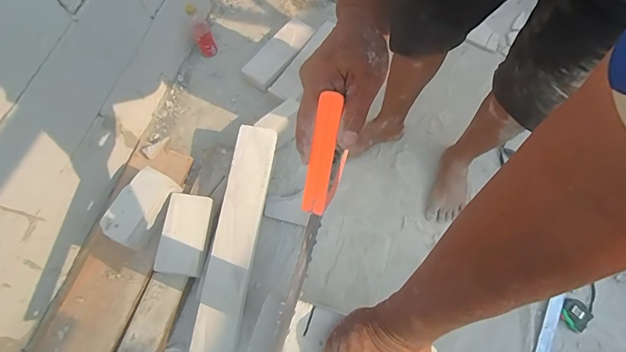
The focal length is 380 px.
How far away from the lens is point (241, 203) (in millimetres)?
989

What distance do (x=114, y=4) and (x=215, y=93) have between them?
40.5 cm

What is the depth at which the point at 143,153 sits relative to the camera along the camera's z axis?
1.203 meters

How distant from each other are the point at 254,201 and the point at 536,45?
0.701 meters

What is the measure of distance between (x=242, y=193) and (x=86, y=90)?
471mm

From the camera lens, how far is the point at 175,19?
1212 millimetres

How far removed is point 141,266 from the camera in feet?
3.446

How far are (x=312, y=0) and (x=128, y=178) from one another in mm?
896

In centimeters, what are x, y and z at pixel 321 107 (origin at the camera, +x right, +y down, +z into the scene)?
(0.8, -6.1, 33.9)

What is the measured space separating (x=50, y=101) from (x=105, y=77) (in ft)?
0.562

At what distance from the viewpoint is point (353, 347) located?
1.236 feet

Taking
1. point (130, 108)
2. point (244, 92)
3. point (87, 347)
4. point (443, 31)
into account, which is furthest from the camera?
point (244, 92)

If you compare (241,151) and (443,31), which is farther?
(241,151)

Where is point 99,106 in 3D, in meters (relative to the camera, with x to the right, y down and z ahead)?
(-0.573, -0.185, 1.022)

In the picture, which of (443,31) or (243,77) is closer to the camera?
(443,31)

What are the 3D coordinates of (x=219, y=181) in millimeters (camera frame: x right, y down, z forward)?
(-277, 15, 1127)

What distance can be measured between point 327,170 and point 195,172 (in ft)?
2.932

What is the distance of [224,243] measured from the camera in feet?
3.166

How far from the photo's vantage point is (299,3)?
140.7 centimetres

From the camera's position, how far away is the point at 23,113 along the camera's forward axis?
2.695 feet

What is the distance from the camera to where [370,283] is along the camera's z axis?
1045 millimetres

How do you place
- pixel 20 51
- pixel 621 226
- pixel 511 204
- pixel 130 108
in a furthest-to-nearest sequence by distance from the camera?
pixel 130 108
pixel 20 51
pixel 511 204
pixel 621 226

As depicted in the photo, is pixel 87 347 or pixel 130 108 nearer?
pixel 87 347
